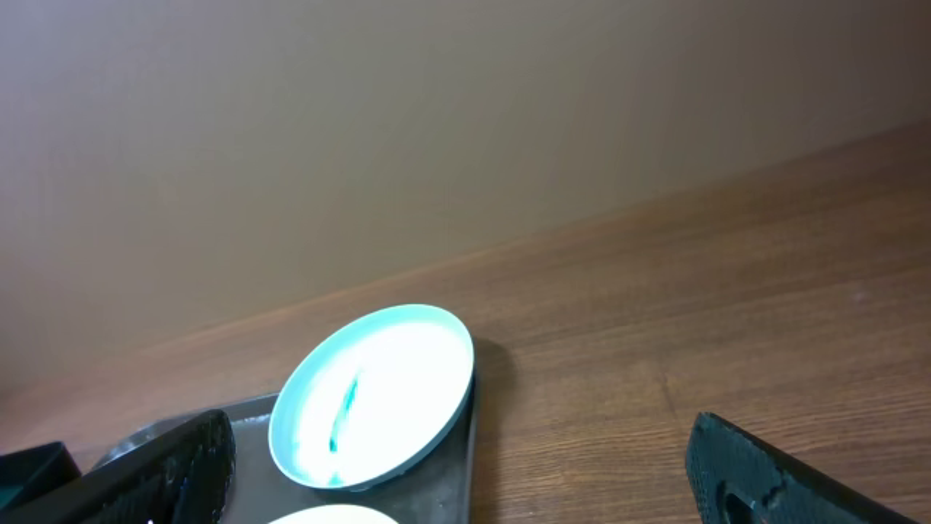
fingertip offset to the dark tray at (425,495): 2.5 cm left / 19.9 cm down / 14.6 cm forward
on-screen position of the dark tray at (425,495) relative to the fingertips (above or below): below
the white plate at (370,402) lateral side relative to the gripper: left
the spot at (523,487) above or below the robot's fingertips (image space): below
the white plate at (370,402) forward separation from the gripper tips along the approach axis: 23.9 cm
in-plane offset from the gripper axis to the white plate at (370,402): 7.8 cm left / 20.3 cm down
